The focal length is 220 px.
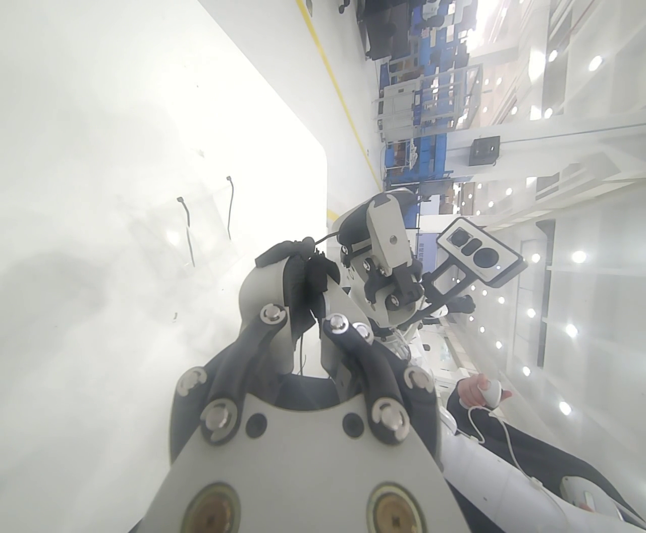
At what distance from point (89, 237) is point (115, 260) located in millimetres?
28

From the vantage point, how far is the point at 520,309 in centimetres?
497.6

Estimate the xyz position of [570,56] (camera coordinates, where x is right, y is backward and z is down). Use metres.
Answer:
(4.467, -3.861, -3.576)

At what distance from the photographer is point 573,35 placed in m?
3.785

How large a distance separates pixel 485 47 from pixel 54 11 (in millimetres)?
6715

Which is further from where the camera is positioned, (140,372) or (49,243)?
(140,372)

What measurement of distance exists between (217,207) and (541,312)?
6.439 meters

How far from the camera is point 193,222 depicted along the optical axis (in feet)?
0.952

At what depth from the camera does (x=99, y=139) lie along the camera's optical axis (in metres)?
0.200

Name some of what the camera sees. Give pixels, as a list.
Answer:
- zip tie (323,236)

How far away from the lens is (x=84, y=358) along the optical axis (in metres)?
0.197

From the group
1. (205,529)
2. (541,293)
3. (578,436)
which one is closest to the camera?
(205,529)

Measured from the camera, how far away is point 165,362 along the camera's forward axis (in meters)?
0.264

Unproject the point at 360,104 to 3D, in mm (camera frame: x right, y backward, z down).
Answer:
(780, -3554, -2528)

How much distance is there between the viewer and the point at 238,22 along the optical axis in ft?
4.223

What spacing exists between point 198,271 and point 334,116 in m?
3.027

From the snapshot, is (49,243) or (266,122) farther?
(266,122)

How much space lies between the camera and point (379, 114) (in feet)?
15.201
